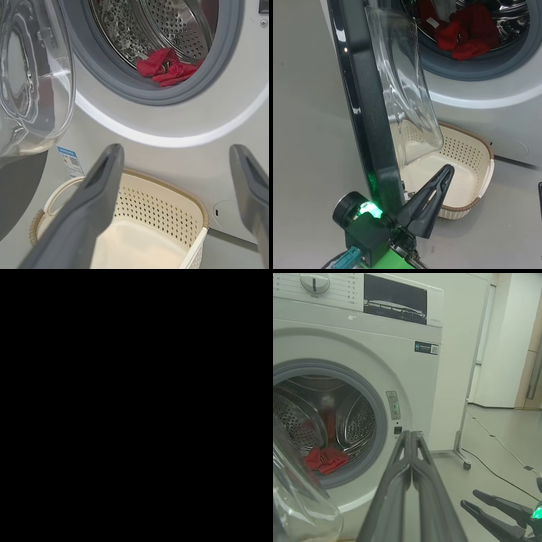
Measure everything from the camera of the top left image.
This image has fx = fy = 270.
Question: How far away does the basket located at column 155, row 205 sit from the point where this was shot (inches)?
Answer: approximately 22.0 in

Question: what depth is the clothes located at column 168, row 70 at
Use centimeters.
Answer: approximately 51.2 cm

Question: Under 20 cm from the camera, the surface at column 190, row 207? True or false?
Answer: false

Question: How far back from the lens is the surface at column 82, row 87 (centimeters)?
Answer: approximately 53.2 cm

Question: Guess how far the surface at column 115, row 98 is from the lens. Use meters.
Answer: approximately 0.507 m

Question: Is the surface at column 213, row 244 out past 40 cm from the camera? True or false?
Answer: true

